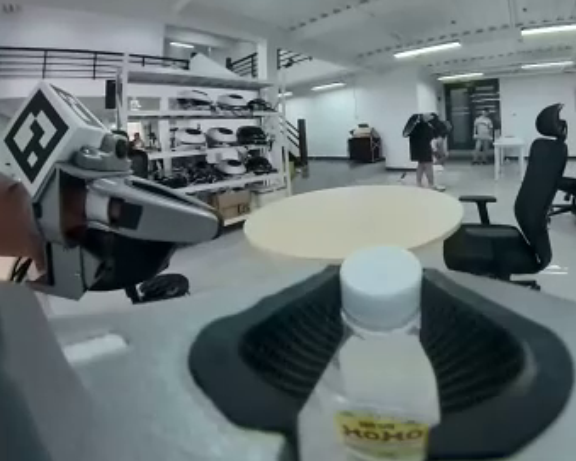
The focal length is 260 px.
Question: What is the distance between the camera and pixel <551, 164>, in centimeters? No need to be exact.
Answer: 70 cm.

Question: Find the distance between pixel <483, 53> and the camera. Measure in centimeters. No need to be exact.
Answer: 298 cm.

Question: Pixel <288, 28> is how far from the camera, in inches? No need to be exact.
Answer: 130 in.

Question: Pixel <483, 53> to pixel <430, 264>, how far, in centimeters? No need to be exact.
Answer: 433 cm.

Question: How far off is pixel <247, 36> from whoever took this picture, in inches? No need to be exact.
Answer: 121 in.

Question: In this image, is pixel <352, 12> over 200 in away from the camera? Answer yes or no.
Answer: No.

